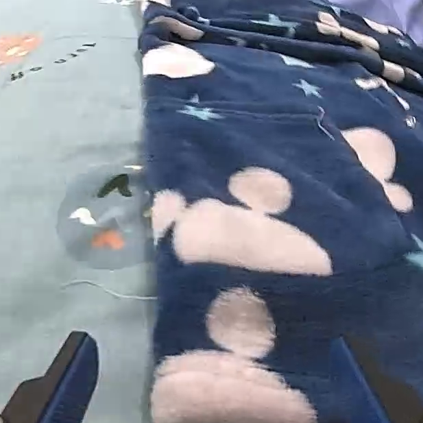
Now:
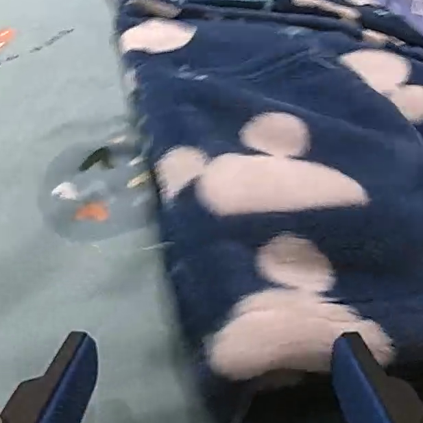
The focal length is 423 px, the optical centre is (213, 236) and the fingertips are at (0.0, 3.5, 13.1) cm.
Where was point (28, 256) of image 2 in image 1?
[43, 278]
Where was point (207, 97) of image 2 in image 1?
[206, 138]
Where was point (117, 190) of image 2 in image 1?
[133, 220]
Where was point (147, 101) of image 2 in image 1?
[155, 135]
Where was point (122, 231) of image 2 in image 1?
[136, 262]
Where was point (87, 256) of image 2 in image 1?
[101, 283]
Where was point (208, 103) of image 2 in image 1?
[206, 143]
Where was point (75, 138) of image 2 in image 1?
[95, 161]
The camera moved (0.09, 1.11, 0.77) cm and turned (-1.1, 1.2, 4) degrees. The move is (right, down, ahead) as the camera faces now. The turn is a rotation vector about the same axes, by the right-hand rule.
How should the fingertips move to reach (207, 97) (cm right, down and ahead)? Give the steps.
In image 1: (206, 138)
Lens distortion: too large to triangulate
Depth ≈ 20.3 cm
Right of the camera ≈ -0.3 cm
Down from the camera ≈ -6.9 cm
From the fingertips = (right, down, depth) − fingertips = (-0.3, -6.9, 20.3) − (0.0, 3.5, 13.1) = (-0.3, -10.4, 7.2) cm
If I closed now, would that point be between the fingertips? no
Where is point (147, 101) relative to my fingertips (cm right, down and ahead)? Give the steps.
In image 1: (155, 135)
Lens distortion: too large to triangulate
Depth ≈ 20.9 cm
Right of the camera ≈ -3.4 cm
Down from the camera ≈ -6.9 cm
From the fingertips = (right, down, depth) − fingertips = (-3.4, -6.9, 20.9) − (0.0, 3.5, 13.1) = (-3.4, -10.4, 7.8) cm
If I closed now, would that point be between the fingertips? no
